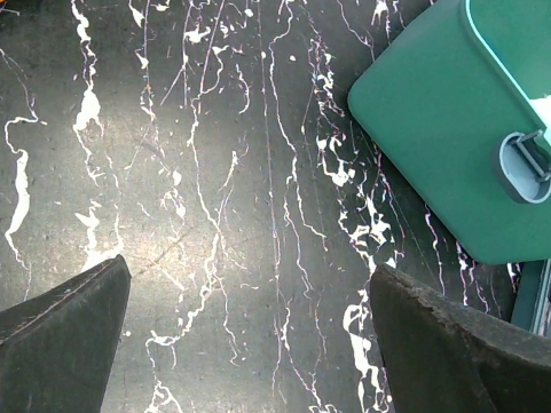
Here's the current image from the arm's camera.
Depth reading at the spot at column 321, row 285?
13 in.
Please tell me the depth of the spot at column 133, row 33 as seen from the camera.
12 in.
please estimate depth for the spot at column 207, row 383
11 in.
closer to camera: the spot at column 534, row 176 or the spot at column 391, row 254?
The spot at column 534, row 176.
